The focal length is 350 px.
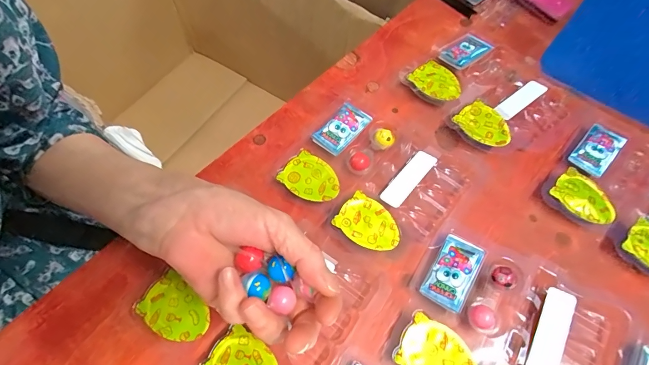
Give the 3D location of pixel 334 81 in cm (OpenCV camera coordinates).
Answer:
(1.1, -11.0, 37.5)

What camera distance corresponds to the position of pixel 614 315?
0.270m

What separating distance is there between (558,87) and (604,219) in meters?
0.158

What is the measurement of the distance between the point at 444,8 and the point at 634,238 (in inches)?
12.83

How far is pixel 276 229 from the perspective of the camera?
207mm

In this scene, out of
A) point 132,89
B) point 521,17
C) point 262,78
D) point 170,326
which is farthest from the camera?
point 132,89

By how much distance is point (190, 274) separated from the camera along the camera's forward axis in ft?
0.674

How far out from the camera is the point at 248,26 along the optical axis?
688 mm

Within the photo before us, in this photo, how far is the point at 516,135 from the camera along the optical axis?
35.0 centimetres

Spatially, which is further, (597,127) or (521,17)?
(521,17)

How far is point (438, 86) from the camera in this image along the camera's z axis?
1.157 feet

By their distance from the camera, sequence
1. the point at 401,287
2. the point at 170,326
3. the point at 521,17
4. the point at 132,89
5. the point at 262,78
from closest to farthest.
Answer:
the point at 170,326 < the point at 401,287 < the point at 521,17 < the point at 262,78 < the point at 132,89

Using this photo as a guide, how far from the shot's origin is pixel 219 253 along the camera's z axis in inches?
8.24

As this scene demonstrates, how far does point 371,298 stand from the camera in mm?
270

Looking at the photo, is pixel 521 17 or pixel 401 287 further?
pixel 521 17

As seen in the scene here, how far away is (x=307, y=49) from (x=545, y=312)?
0.557 m

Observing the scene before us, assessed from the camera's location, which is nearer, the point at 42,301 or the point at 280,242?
the point at 280,242

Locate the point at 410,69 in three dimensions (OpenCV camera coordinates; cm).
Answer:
(9.4, -12.4, 37.9)

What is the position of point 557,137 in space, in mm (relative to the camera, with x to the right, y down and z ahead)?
(234, -45, 349)

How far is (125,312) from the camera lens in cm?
26.0

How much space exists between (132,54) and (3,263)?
2.356ft

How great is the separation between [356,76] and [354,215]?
17.1cm
